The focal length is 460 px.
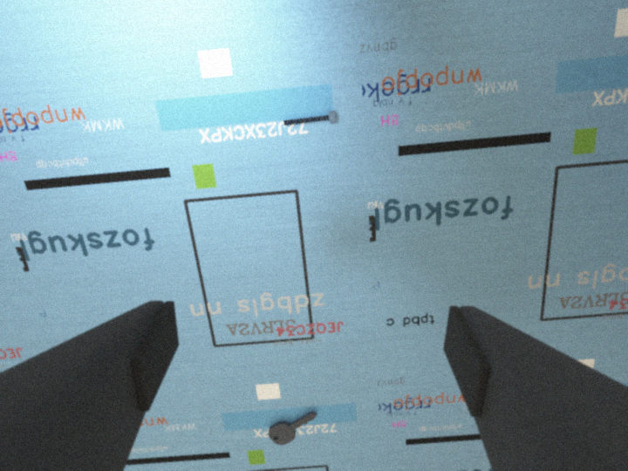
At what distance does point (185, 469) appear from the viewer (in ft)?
1.284

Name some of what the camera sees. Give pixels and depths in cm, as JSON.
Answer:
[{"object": "key", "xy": [288, 429], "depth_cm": 37.0}, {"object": "bolt", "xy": [312, 119], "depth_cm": 27.9}]

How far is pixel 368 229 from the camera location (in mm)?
312

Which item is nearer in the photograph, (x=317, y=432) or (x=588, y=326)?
(x=588, y=326)

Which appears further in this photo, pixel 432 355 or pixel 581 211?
pixel 432 355

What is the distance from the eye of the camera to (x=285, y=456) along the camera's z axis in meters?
0.386

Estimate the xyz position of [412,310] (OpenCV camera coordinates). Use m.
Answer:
(0.071, 0.055, 0.335)

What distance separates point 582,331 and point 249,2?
32.1 centimetres

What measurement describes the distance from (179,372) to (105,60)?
0.225m

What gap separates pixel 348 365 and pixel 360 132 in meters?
0.176

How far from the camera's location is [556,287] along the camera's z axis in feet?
1.076

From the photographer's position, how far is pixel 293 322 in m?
0.338

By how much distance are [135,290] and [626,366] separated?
372mm

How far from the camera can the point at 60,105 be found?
281mm

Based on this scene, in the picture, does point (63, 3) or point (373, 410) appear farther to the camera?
point (373, 410)

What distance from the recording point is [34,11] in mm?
262

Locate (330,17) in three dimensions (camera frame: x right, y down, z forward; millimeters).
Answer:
(9, -124, 264)

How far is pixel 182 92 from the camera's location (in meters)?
0.278
